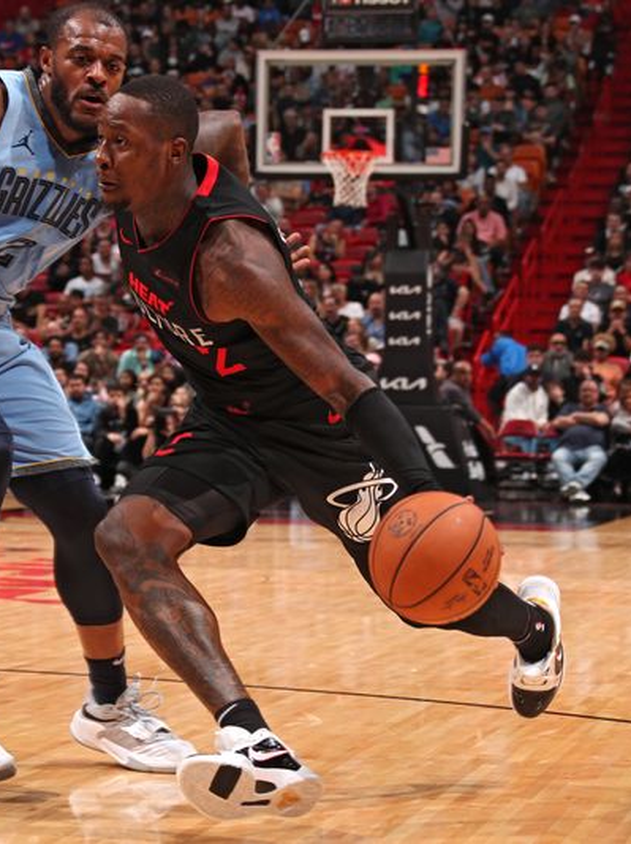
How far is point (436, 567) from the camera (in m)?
3.559
